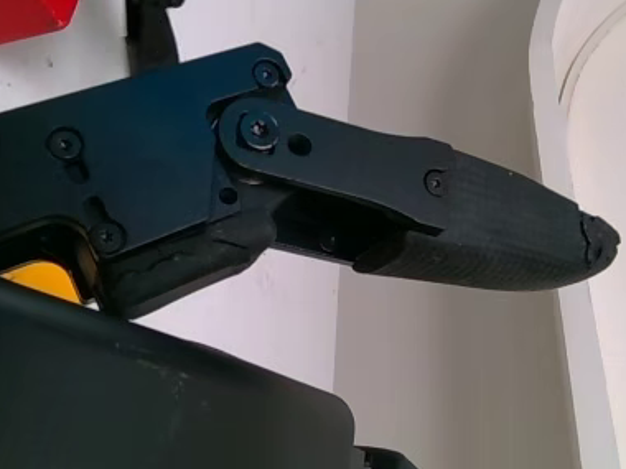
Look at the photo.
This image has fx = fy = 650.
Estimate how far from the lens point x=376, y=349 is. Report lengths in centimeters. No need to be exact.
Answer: 104 centimeters
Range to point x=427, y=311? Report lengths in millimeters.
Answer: 1034 millimeters
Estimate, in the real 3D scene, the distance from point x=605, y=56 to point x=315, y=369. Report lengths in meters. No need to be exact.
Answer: 0.76 meters
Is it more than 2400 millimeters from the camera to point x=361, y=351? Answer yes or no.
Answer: no
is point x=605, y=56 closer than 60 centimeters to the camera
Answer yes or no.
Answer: no
